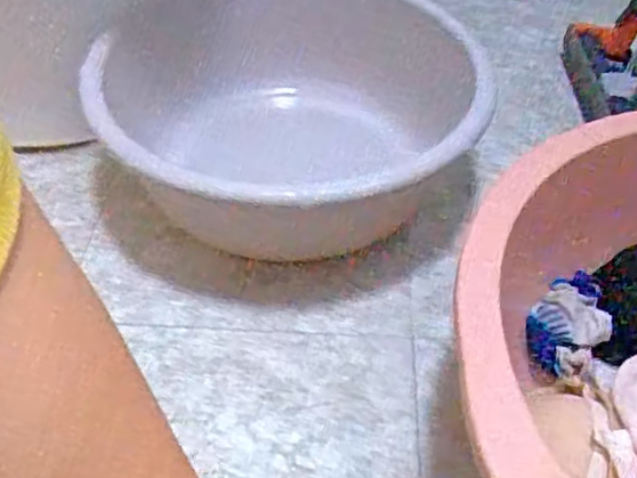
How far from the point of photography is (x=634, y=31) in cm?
73.5

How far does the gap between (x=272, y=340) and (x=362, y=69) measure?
367 millimetres

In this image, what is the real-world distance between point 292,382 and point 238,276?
137mm

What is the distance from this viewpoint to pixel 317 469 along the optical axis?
20.07 inches

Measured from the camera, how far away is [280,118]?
0.836 meters

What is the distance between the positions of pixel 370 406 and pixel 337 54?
0.432 m

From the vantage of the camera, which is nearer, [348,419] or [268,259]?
[348,419]

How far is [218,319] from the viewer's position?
59.6cm

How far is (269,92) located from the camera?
81.0 cm

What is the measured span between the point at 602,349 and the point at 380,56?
15.85 inches

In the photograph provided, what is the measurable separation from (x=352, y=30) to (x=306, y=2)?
59mm

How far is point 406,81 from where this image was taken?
0.794 metres

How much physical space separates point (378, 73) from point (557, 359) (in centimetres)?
41.0

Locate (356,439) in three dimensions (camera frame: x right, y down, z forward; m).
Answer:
(0.028, 0.148, 0.527)

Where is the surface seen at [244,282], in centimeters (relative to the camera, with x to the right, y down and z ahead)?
(-6.8, 4.0, 65.7)

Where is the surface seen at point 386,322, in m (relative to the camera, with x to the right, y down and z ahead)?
(0.057, 0.070, 0.594)

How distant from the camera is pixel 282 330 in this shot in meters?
0.592

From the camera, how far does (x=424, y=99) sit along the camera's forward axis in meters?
0.787

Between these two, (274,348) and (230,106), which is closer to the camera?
(274,348)

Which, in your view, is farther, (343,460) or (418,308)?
(418,308)

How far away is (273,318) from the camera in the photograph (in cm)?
60.3

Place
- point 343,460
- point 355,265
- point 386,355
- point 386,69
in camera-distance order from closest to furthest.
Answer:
1. point 343,460
2. point 386,355
3. point 355,265
4. point 386,69

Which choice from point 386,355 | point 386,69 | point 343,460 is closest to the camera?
point 343,460
